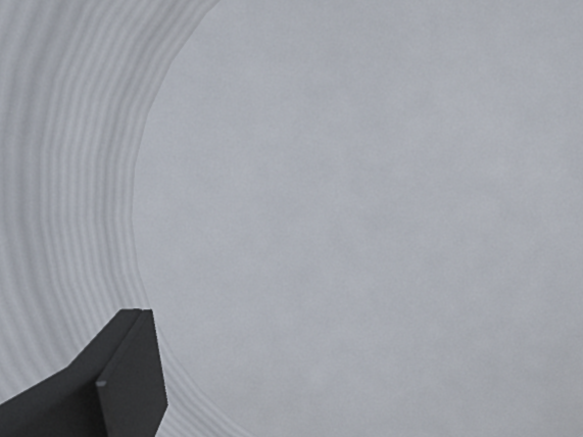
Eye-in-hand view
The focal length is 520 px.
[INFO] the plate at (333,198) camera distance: 13.2 cm
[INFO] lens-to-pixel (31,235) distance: 13.2 cm
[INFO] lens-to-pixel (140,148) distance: 13.1 cm
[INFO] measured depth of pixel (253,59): 12.3 cm
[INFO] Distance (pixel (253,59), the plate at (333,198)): 3.8 cm
